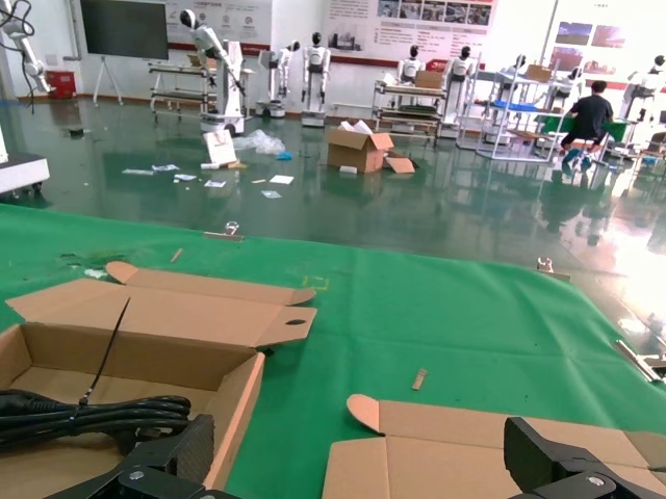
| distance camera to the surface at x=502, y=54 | 5.07 m |
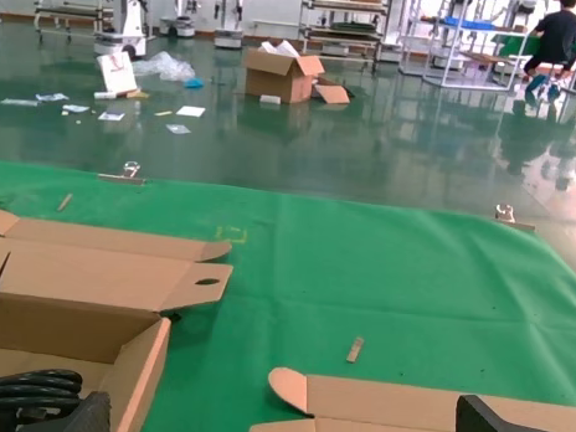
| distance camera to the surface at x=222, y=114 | 3.68 m |
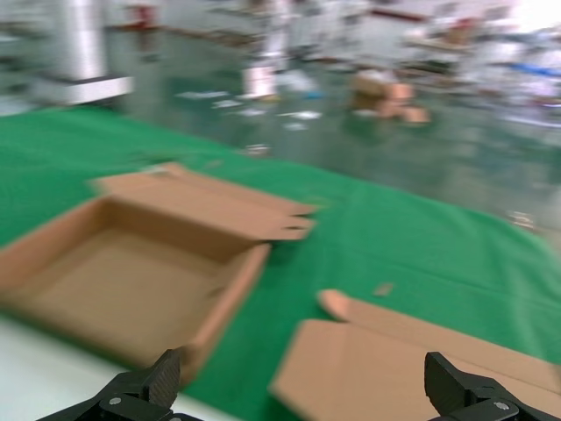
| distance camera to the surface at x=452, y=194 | 2.67 m |
